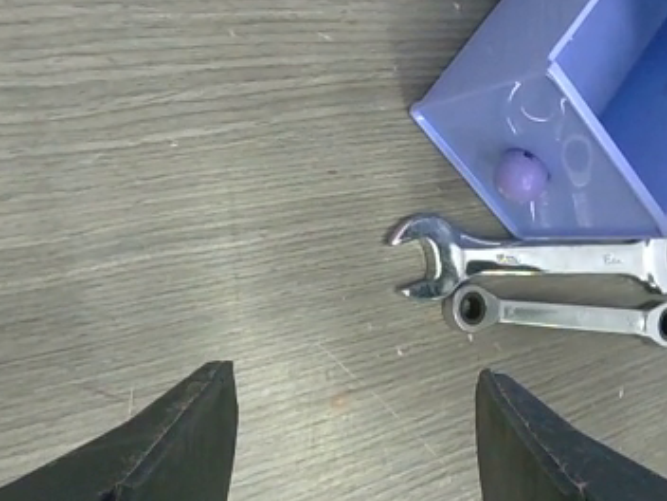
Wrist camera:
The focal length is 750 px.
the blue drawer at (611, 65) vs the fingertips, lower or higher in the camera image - higher
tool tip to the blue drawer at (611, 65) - 244 millimeters
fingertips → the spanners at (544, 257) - 187 millimeters
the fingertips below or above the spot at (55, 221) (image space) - below
